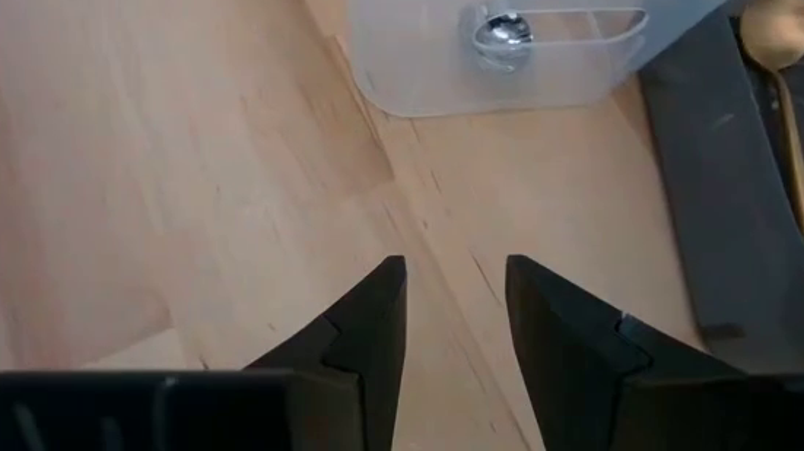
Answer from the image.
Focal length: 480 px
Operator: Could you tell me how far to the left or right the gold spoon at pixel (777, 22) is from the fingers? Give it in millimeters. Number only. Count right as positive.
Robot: 161
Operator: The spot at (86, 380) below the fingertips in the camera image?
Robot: yes
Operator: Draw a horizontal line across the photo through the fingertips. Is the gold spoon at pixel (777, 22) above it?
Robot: yes
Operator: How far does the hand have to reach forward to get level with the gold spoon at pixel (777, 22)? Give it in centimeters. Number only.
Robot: 14.4
